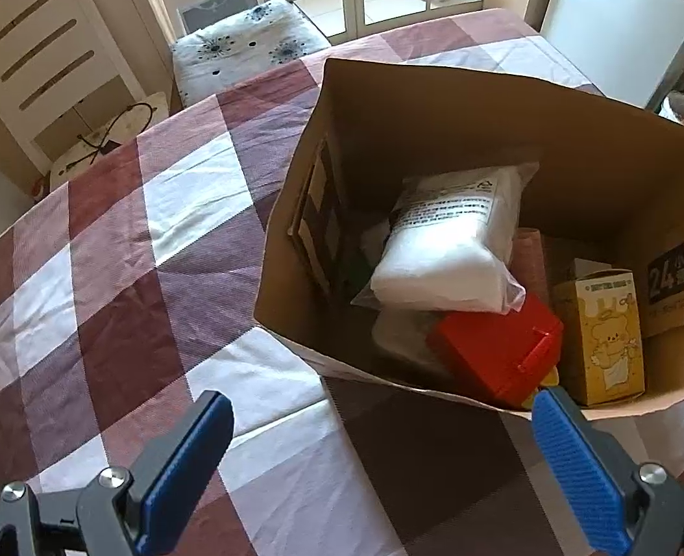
the surface at (x=309, y=445) range from camera ... 278 millimetres
distance camera to the surface at (x=170, y=274) ... 340 millimetres
the surface at (x=586, y=516) distance to camera ... 66 millimetres
